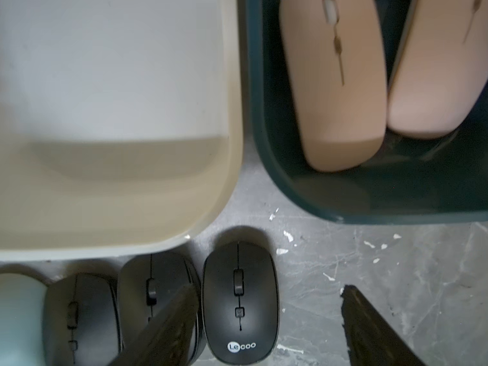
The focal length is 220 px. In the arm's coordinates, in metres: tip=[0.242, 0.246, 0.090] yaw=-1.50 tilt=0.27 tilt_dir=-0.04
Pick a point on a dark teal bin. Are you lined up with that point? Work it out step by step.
Dark teal bin: pixel (485, 174)
Spot straight below the gripper: (259, 218)
Offset right in the image ≈ 0.144 m
Offset up in the image ≈ 0.041 m
Image right, in the arm's axes = (cos(yaw), sin(yaw)) = (cos(-1.50), sin(-1.50)) = (0.071, -0.997)
Image up, in the arm's axes = (-sin(yaw), cos(yaw)) = (0.997, 0.071)
Move = offset right * image right + offset up * image up = 0.144 * (0.071, -0.997) + 0.041 * (0.997, 0.071) = (0.051, -0.141) m
Target = tip + move = (0.242, 0.246) + (0.051, -0.141) = (0.293, 0.105) m
Distance to move = sqrt(0.051^2 + (-0.141)^2) = 0.150 m
Lined up (within 0.02 m)? 0.150 >= 0.02, so no
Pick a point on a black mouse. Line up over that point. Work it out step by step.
Black mouse: pixel (80, 316)
Spot straight below the gripper: (259, 218)
Offset right in the image ≈ -0.127 m
Offset up in the image ≈ -0.056 m
Image right, in the arm's axes = (cos(yaw), sin(yaw)) = (cos(-1.50), sin(-1.50)) = (0.071, -0.997)
Image up, in the arm's axes = (-sin(yaw), cos(yaw)) = (0.997, 0.071)
Move = offset right * image right + offset up * image up = -0.127 * (0.071, -0.997) + (-0.056) * (0.997, 0.071) = (-0.065, 0.123) m
Target = tip + move = (0.242, 0.246) + (-0.065, 0.123) = (0.177, 0.369) m
Distance to move = sqrt((-0.065)^2 + 0.123^2) = 0.139 m
Already lined up (within 0.02 m)? 0.139 >= 0.02, so no
